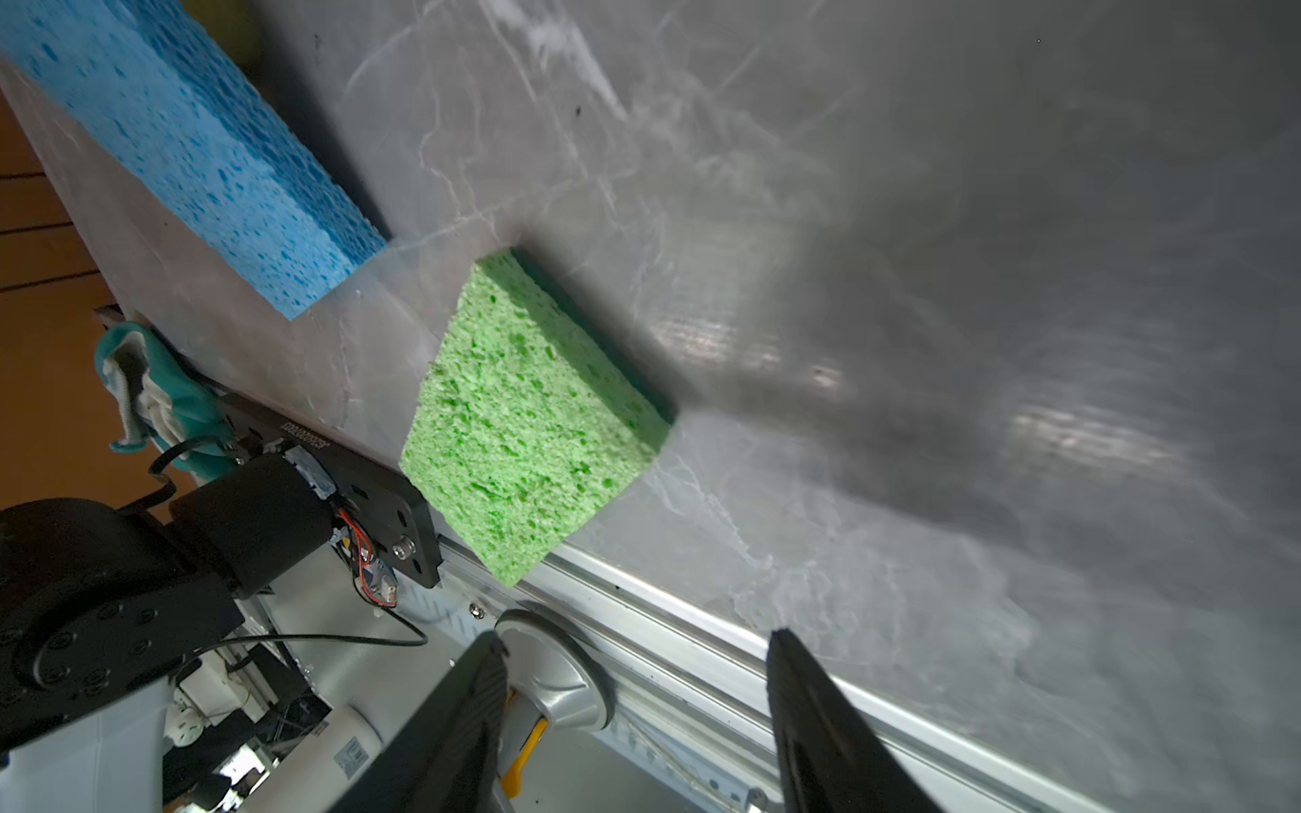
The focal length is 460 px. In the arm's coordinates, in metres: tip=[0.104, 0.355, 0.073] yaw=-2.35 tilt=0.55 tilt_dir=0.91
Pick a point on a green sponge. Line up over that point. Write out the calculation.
Green sponge: pixel (535, 435)
Where the gripper would land: (728, 485)
Gap right in the image ≈ -0.057 m
Gap up in the image ≈ 0.009 m
Image right, in the arm's axes = (cos(yaw), sin(yaw)) = (cos(-2.35), sin(-2.35)) = (-0.703, -0.711)
Image up, in the arm's axes = (-sin(yaw), cos(yaw)) = (0.711, -0.703)
Move = gap right × image right + gap up × image up = -0.057 × (-0.703, -0.711) + 0.009 × (0.711, -0.703) = (0.046, 0.034) m
New position = tip + move = (0.104, 0.355) + (0.046, 0.034) = (0.150, 0.389) m
Distance to move = √(0.046² + 0.034²) = 0.057 m
Lined up already (within 0.02 m)? 0.057 ≥ 0.02, so no
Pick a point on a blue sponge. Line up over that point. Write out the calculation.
Blue sponge: pixel (129, 63)
Where the gripper would land: (728, 485)
Gap right in the image ≈ -0.171 m
Gap up in the image ≈ 0.101 m
Image right, in the arm's axes = (cos(yaw), sin(yaw)) = (cos(-2.35), sin(-2.35)) = (-0.703, -0.711)
Image up, in the arm's axes = (-sin(yaw), cos(yaw)) = (0.711, -0.703)
Move = gap right × image right + gap up × image up = -0.171 × (-0.703, -0.711) + 0.101 × (0.711, -0.703) = (0.192, 0.051) m
New position = tip + move = (0.104, 0.355) + (0.192, 0.051) = (0.296, 0.406) m
Distance to move = √(0.192² + 0.051²) = 0.199 m
Lined up already (within 0.02 m)? 0.199 ≥ 0.02, so no
